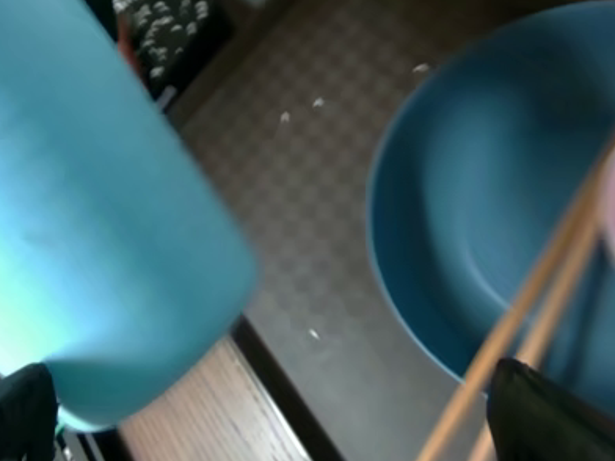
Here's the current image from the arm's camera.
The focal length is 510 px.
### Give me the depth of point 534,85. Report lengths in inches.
11.5

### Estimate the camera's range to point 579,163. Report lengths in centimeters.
28.9

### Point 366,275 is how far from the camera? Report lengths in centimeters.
32.7

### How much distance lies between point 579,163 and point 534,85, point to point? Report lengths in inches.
2.0

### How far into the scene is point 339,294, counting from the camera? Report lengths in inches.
13.0

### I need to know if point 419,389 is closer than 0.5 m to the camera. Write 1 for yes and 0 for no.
1

